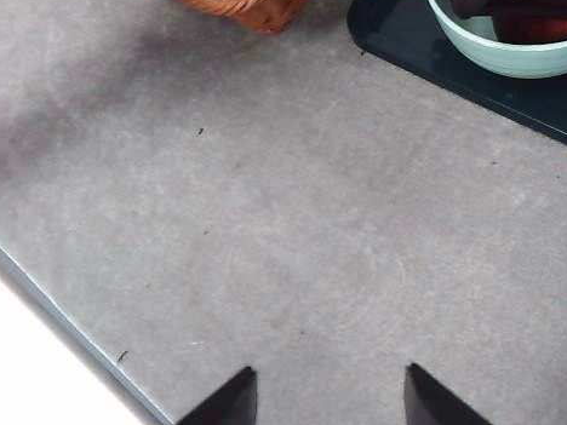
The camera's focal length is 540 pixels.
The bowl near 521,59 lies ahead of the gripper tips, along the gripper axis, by 18 centimeters.
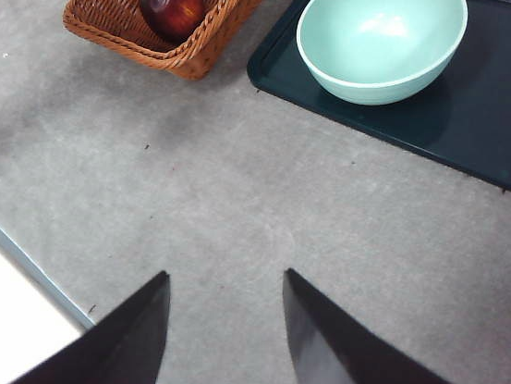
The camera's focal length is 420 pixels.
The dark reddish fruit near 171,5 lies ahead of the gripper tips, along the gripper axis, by 33 centimeters.
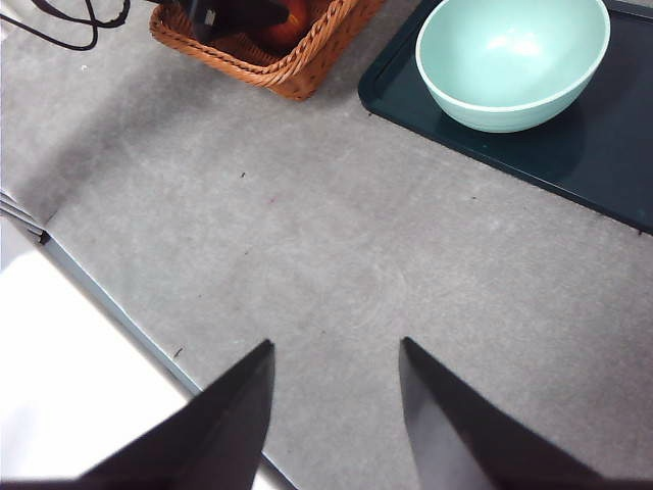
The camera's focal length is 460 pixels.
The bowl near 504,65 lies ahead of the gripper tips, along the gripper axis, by 28 centimeters.
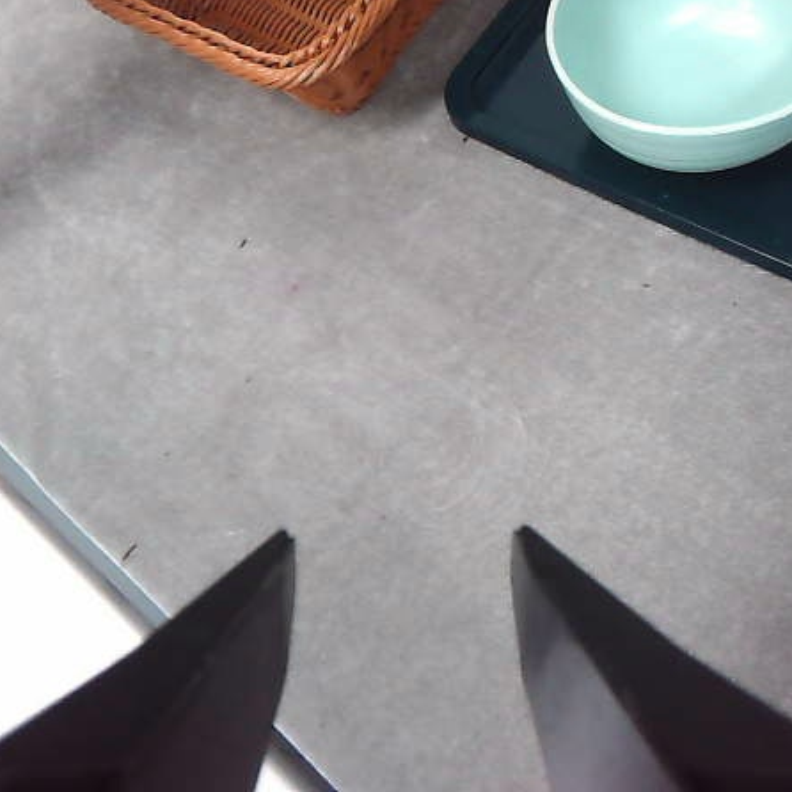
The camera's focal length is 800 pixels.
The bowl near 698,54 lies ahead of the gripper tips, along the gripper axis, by 28 centimeters.
